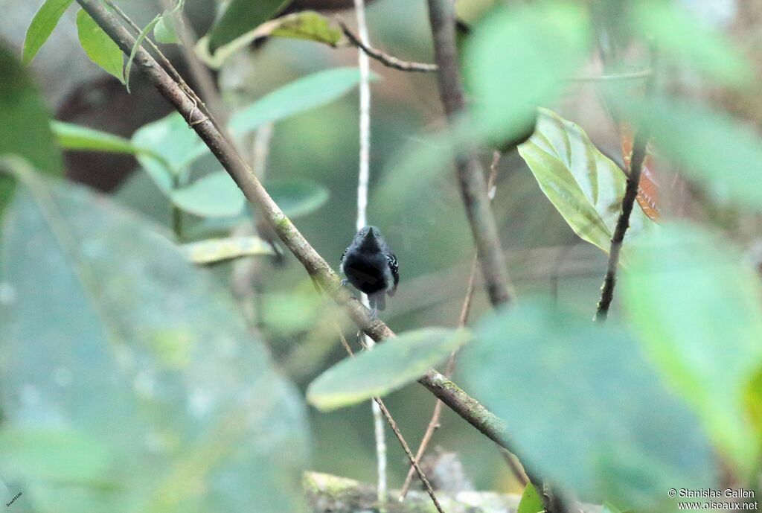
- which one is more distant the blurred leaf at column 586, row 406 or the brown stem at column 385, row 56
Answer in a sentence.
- The brown stem lies farther out.
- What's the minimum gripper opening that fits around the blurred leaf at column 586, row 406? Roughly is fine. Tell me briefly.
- Approximately 10 centimetres.
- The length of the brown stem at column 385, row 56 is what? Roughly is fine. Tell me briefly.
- 12 centimetres end to end.
